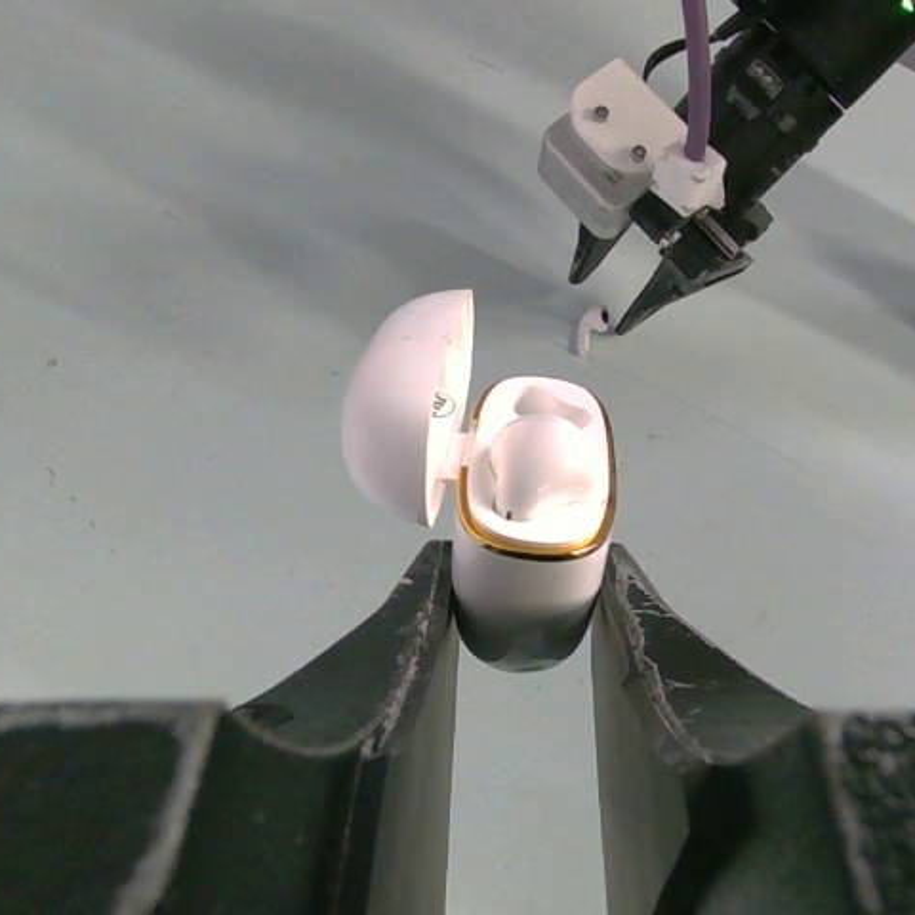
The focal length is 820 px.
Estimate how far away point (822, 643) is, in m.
0.41
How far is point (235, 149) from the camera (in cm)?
46.4
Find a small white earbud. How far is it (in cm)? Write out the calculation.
Position in the image: (540, 447)
Endpoints: (534, 413), (546, 510)
Apparent size = sqrt((546 - 534)**2 + (510 - 413)**2) = 98 px
True size ~ 1.3 cm
Depth = focal length * true size / apparent size = 820 * 1.3 / 98 = 10.9 cm
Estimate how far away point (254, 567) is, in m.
0.36
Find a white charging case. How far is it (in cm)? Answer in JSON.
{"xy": [427, 447], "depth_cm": 10.7}
